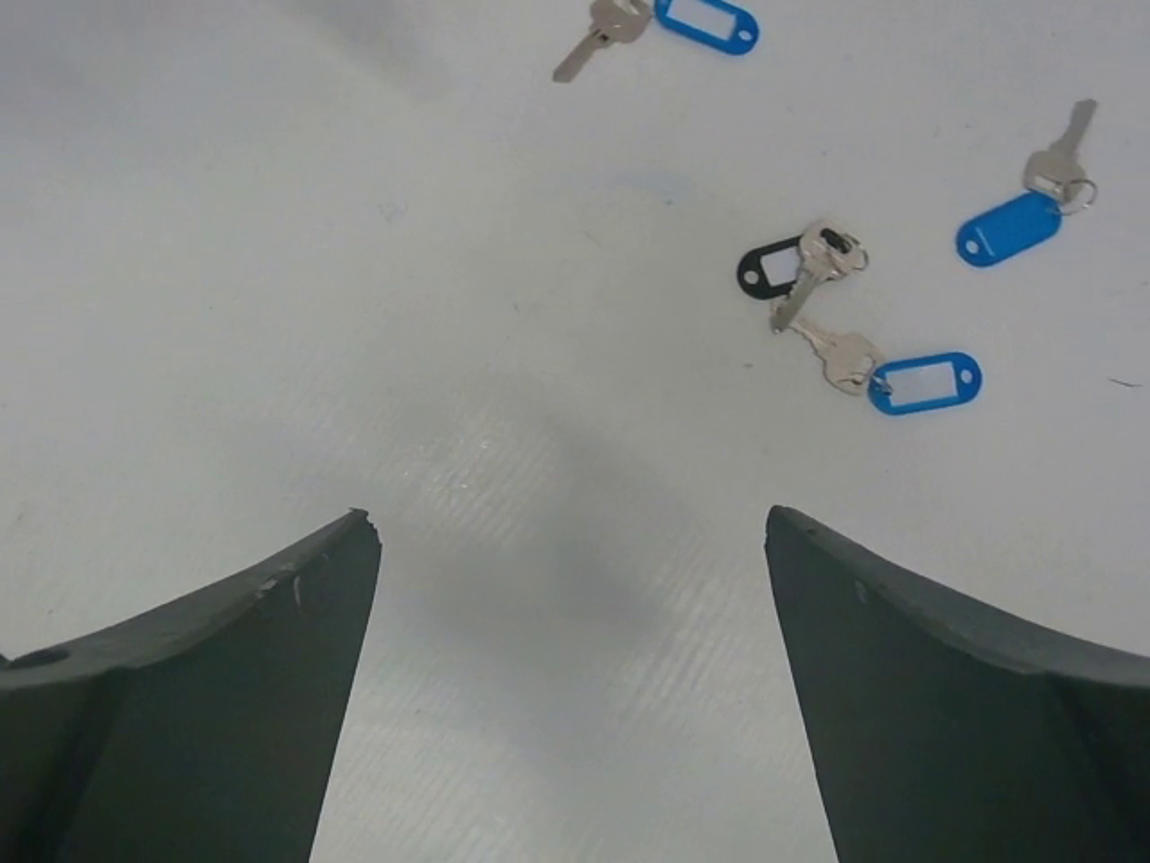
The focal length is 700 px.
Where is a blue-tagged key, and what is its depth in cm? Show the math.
Position in the image: (1028, 220)
Endpoints: (960, 252), (1059, 205)
Size in pixels = sqrt((1059 - 960)**2 + (252 - 205)**2) = 110 px
True size ~ 4.8 cm
Depth = focal length * true size / size in pixels = 700 * 4.8 / 110 = 30.5 cm
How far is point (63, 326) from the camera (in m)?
0.28
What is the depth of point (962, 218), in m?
0.30
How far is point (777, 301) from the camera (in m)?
0.29
